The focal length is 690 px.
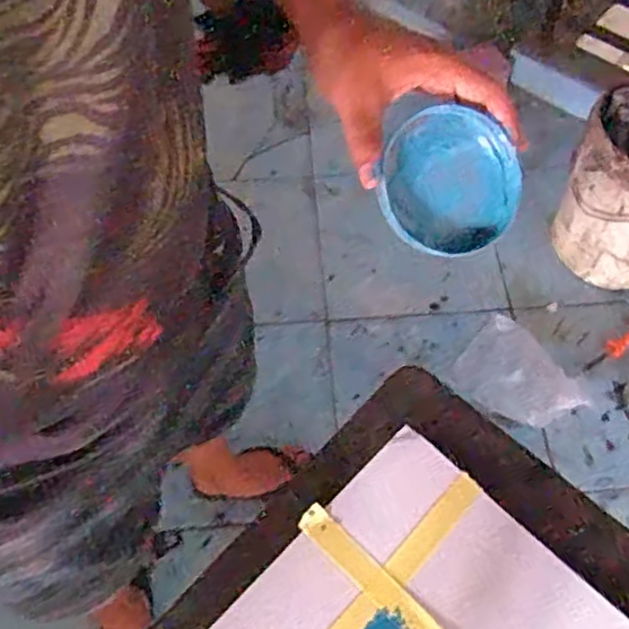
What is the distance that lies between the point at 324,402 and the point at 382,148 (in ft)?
3.389

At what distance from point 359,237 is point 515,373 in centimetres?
46.3

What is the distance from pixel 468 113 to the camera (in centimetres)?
41.3

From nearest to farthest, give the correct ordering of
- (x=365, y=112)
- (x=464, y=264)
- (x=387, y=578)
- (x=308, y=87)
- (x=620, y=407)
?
(x=365, y=112), (x=387, y=578), (x=620, y=407), (x=464, y=264), (x=308, y=87)

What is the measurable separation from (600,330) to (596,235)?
23.9cm

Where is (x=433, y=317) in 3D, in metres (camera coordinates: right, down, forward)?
(0.253, 0.005, 1.439)

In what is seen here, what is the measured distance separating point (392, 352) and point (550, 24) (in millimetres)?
1020

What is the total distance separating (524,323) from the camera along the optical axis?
57.44 inches

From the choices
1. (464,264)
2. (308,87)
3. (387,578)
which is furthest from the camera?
(308,87)

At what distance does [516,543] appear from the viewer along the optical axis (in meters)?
0.502

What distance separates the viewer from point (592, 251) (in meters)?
1.380

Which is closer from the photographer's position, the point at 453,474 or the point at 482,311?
the point at 453,474

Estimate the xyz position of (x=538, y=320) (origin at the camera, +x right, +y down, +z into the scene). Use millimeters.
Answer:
(496, 11, 1495)

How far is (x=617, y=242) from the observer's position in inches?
52.45

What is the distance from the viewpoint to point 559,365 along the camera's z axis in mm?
1397

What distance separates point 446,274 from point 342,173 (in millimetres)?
363

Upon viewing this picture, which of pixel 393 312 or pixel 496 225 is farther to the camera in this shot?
pixel 393 312

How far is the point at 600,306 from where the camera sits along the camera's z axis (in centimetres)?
150.3

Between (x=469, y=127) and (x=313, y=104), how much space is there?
1.332 metres

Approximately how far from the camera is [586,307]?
4.958 feet

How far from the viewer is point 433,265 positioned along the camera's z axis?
1.507 m

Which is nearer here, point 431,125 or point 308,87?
point 431,125

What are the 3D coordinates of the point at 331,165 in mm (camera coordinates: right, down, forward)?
(45, -359, 1638)
